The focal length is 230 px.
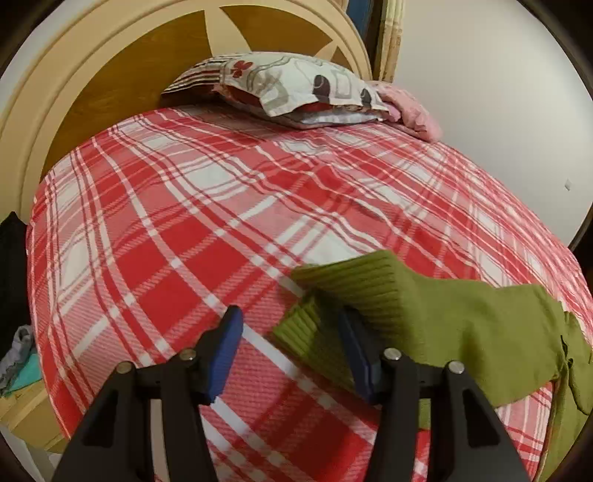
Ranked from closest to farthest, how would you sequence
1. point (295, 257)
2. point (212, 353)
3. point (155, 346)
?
1. point (212, 353)
2. point (155, 346)
3. point (295, 257)

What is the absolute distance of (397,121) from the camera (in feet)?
2.442

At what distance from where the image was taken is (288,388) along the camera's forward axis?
3.88 inches

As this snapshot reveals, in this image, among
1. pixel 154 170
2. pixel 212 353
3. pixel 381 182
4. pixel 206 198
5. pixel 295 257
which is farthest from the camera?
pixel 381 182

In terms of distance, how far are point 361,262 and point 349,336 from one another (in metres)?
0.036

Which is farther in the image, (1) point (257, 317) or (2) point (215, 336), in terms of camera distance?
(1) point (257, 317)

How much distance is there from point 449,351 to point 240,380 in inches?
5.37

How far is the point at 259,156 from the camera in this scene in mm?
259

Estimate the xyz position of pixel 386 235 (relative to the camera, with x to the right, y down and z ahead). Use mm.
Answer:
(87, -15, 189)

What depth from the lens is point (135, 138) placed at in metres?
0.287

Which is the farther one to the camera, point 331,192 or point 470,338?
point 331,192

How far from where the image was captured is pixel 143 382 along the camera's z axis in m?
0.060

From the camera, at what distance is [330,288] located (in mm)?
114

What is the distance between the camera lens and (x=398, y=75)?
116.2 centimetres

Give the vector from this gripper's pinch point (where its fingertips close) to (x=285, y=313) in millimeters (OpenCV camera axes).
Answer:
(-2, 0, -5)

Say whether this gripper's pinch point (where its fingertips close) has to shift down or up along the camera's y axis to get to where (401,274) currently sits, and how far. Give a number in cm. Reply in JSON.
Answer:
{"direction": "up", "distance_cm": 2.4}

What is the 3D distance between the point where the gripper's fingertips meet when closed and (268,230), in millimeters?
66

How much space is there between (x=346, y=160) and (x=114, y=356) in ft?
1.163

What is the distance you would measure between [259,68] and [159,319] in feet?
1.253

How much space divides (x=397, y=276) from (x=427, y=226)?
167 mm

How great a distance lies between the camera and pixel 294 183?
22.4 centimetres

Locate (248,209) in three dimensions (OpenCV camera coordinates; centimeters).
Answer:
(-3.4, -3.6, 18.4)

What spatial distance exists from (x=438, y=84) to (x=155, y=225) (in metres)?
2.032

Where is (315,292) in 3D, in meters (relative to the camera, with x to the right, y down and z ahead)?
(0.015, 0.023, 0.128)

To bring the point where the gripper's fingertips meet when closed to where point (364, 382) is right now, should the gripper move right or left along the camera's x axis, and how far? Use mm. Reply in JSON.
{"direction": "right", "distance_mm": 26}

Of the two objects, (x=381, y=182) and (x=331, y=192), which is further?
(x=381, y=182)

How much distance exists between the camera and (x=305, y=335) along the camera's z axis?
4.49 inches
